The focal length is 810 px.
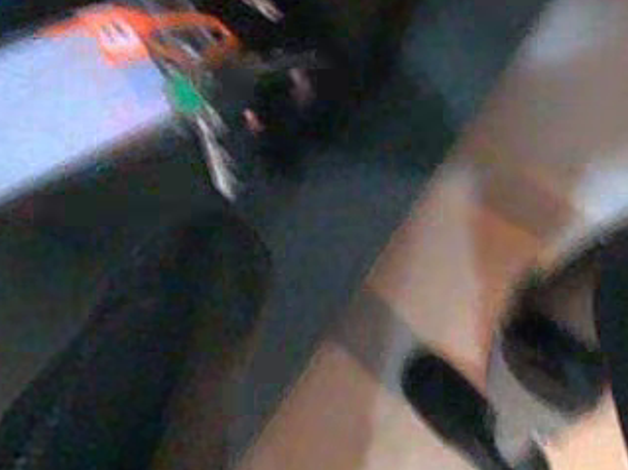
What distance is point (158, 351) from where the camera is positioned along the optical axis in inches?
2.82

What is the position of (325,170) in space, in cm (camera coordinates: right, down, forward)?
(0.5, -2.5, 30.4)

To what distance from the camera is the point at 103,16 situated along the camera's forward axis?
0.979 feet

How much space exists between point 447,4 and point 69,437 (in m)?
0.307

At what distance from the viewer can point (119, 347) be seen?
72mm

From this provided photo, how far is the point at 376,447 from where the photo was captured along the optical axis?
0.831m

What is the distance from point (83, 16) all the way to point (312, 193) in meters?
0.109

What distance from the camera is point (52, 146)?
0.275 m

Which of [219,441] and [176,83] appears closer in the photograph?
[219,441]

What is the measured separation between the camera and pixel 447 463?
0.834 metres

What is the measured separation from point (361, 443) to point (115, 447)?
793mm

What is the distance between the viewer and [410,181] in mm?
311

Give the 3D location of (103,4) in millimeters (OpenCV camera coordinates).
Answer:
(-81, -88, 307)

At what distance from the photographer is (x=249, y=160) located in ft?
0.980

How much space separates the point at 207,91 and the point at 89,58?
0.141ft

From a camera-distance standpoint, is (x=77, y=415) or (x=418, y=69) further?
(x=418, y=69)

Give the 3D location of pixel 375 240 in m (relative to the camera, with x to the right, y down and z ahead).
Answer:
(0.023, 0.002, 0.301)

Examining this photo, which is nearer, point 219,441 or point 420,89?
point 219,441

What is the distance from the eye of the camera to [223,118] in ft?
0.975

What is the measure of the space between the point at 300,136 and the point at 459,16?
0.094 meters
